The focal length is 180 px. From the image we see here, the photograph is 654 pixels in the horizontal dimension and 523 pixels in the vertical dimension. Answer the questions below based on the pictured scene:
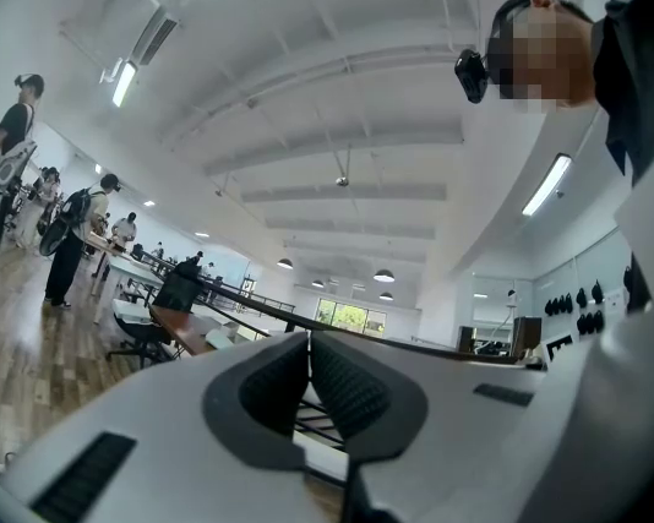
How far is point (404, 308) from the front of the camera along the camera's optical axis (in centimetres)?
604.0

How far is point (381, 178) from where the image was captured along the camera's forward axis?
10.947 feet

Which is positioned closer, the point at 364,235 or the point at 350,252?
the point at 364,235

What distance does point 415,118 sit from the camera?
2000mm

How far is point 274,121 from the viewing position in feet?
7.91

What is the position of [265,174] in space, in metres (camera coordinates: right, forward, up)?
(-1.461, 3.929, 2.080)

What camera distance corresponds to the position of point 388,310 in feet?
20.10

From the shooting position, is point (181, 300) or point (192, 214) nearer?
point (181, 300)

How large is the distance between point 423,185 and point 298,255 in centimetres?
472.8

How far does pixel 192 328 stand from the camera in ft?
3.19

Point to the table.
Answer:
(174, 327)

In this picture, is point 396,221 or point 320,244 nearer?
point 396,221

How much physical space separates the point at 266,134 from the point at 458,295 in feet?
15.04

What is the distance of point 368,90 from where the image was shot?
1748 millimetres

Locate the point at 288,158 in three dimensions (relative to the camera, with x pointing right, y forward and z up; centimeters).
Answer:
(-68.0, 298.6, 187.8)

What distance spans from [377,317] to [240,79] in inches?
269.56

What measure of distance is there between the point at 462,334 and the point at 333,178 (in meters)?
3.53

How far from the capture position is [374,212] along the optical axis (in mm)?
4452
